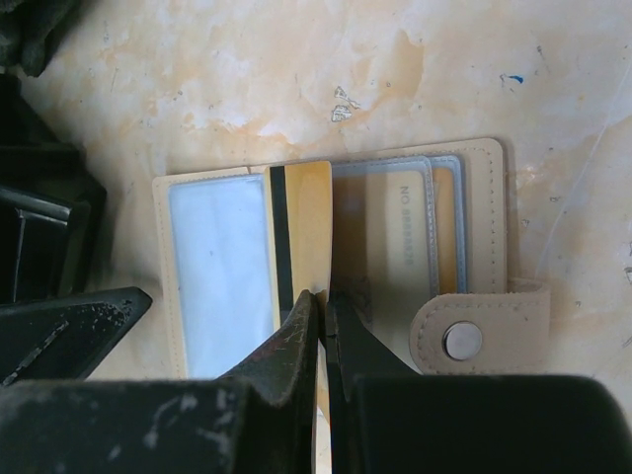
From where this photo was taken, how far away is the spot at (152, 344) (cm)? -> about 24.6 centimetres
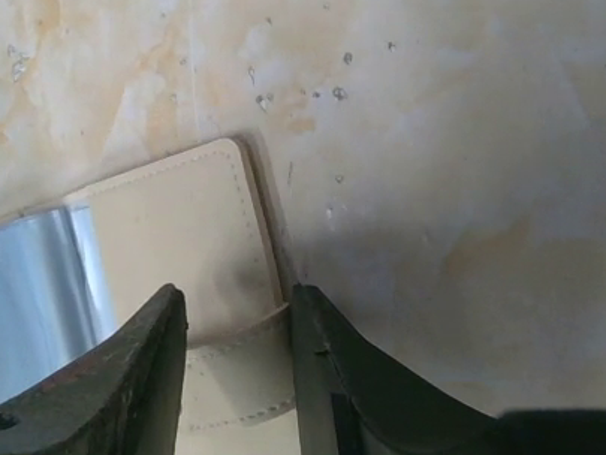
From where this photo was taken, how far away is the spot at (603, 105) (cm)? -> about 11.1 centimetres
